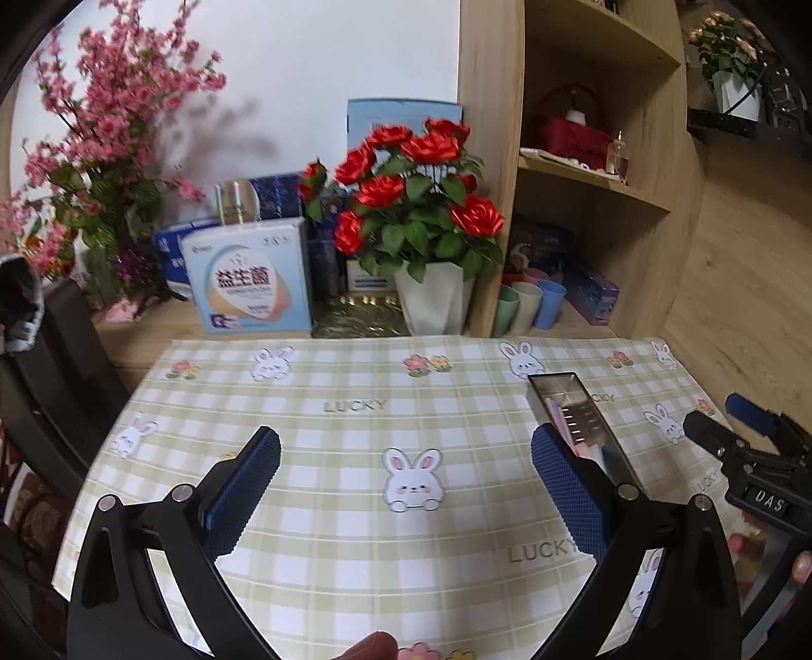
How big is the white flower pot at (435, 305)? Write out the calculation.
True size ≈ 13.3 cm
Opposite edges: (400, 300), (470, 297)
Size in the image = sqrt((470 - 400)^2 + (300 - 297)^2) = 70 px
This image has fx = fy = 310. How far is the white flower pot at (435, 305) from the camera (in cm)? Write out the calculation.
Distance from the camera = focal length * true size / size in the image = 310 * 13.3 / 70 = 58.9 cm
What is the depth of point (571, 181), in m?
0.751
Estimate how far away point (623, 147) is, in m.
0.452
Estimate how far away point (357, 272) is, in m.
0.795
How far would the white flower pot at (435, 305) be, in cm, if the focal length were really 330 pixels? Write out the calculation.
Distance from the camera = focal length * true size / size in the image = 330 * 13.3 / 70 = 62.7 cm
